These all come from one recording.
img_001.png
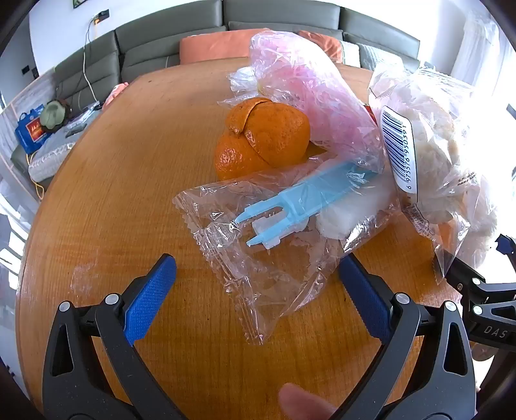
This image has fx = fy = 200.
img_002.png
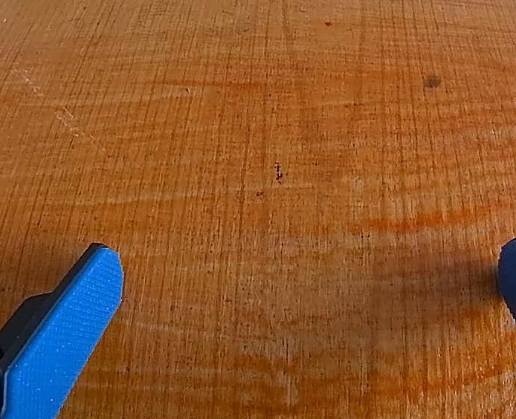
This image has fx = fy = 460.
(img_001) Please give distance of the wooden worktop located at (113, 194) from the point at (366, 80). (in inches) about 20.4 in
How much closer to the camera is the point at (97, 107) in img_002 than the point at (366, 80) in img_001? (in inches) 7.8 in
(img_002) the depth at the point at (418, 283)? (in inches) about 4.3 in
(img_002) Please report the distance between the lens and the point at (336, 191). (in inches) about 4.9 in
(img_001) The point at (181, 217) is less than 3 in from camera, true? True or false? false
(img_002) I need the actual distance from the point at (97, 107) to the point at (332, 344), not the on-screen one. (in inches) about 4.2 in
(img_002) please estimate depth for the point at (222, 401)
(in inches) about 4.1 in
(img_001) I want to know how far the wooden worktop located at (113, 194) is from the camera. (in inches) about 6.0 in
